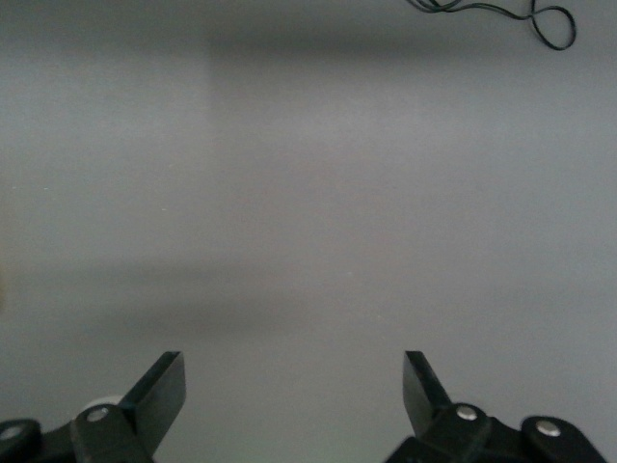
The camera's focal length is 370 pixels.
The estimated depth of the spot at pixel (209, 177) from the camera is 0.535 m.
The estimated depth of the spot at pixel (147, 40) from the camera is 0.495 m.
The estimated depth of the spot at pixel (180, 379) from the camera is 0.151 m.
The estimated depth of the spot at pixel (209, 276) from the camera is 0.564 m.
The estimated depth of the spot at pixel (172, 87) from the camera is 0.509 m.
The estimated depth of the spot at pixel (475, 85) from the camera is 0.535 m.
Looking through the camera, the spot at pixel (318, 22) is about 0.505 m away.
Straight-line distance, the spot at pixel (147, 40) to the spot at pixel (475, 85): 0.462 m.
